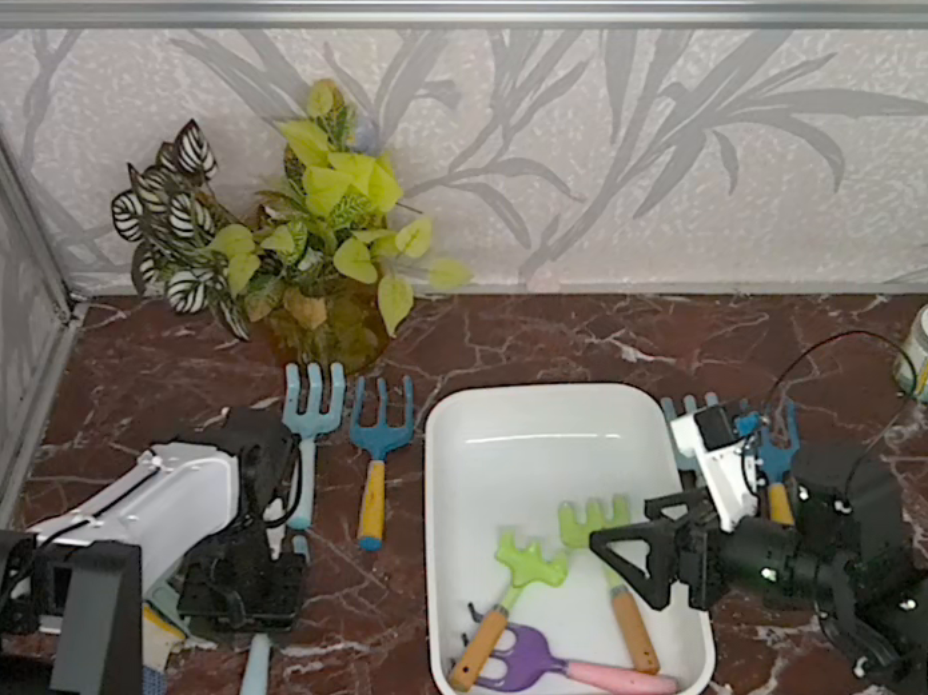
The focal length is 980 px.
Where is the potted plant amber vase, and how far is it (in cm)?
(321, 275), 100.8 cm
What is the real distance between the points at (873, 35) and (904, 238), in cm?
29.9
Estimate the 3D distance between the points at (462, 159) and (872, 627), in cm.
70.1
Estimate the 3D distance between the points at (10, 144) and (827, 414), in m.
0.960
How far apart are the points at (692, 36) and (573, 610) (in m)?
0.597
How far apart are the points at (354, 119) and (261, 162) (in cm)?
13.7
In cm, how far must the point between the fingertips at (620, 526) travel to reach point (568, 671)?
17.8
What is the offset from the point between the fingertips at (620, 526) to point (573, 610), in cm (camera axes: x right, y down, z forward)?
-2.5, 10.5, 15.2
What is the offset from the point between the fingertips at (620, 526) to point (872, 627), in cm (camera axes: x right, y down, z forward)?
13.6, 3.7, -18.1
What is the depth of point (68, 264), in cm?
122.4
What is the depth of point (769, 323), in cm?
120.5
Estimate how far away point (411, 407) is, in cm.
111.6
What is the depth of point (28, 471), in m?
1.080
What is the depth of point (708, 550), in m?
0.709
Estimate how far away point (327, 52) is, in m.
1.021
